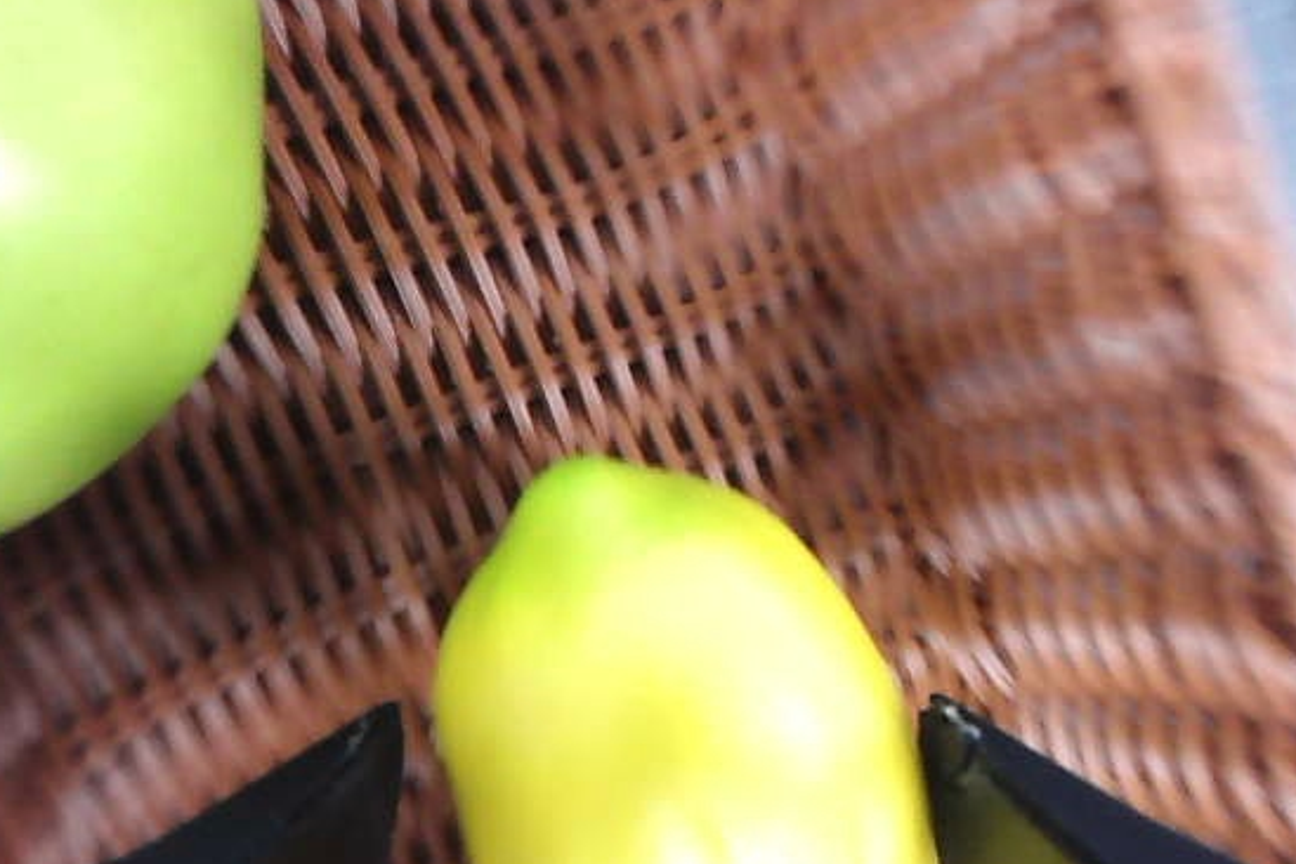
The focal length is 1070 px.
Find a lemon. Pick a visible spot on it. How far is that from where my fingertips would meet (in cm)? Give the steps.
Where the fingertips would meet: pixel (664, 735), depth ≈ 13.3 cm
Lemon: pixel (683, 777), depth ≈ 11.2 cm
Forward = object depth - fingertip depth = 11.2 - 13.3 = -2.1 cm
Right of the fingertips ≈ 0.2 cm
Down from the fingertips ≈ 0.0 cm
Total distance = √(forward² + right² + down²) = √((-2.1)² + 0.2² + 0.0²) = 2.1 cm
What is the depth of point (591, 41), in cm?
16.4
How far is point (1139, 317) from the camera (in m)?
0.135
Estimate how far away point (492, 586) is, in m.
0.127
